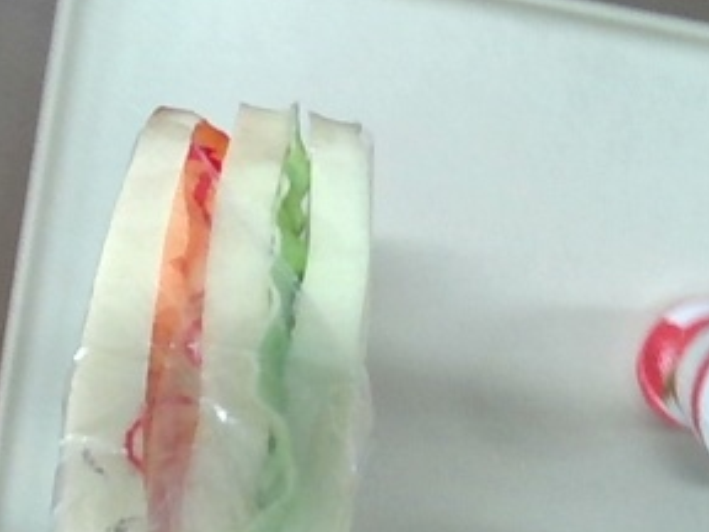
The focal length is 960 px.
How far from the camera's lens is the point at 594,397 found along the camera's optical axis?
358 millimetres

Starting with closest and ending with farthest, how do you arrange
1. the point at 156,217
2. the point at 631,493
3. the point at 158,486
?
the point at 158,486
the point at 156,217
the point at 631,493

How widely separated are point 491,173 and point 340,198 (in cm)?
18.6

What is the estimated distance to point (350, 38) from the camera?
0.340 meters

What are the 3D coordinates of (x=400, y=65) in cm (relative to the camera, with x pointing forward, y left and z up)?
(34.2, -1.5, 7.1)

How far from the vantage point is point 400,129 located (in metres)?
0.345

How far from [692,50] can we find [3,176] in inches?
9.82

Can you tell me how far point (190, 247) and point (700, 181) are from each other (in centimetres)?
24.5

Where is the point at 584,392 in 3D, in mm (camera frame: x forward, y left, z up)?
(358, -83, -46)

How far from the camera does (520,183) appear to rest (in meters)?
0.348

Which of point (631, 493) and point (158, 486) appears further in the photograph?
point (631, 493)

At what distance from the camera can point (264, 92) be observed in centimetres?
34.1

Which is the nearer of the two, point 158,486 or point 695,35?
point 158,486

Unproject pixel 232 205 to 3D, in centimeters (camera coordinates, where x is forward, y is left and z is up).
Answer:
(16.3, 2.1, 1.0)

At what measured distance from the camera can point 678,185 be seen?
351 mm

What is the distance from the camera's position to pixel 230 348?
14.7 cm

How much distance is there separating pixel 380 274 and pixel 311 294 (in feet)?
0.628

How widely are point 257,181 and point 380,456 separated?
0.211 meters

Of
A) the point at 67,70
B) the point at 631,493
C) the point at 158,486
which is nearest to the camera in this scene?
the point at 158,486

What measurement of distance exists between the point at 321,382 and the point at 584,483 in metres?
0.237

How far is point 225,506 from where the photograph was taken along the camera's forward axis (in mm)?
134

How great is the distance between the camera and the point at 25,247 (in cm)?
33.4

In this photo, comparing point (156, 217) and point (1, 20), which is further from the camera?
point (1, 20)
